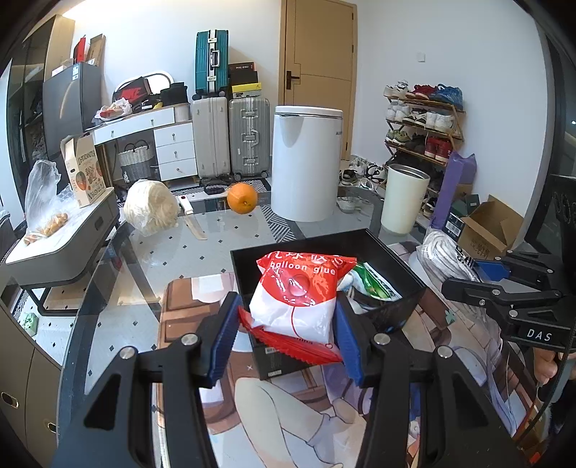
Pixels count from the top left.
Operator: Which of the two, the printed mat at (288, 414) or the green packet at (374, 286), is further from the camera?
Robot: the green packet
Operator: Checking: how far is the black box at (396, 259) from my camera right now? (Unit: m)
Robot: 0.23 m
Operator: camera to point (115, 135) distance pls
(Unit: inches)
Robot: 51 in
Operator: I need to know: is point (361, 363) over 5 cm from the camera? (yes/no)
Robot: yes
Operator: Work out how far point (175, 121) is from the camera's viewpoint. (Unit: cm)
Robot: 146 cm
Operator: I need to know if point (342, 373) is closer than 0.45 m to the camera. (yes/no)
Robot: yes
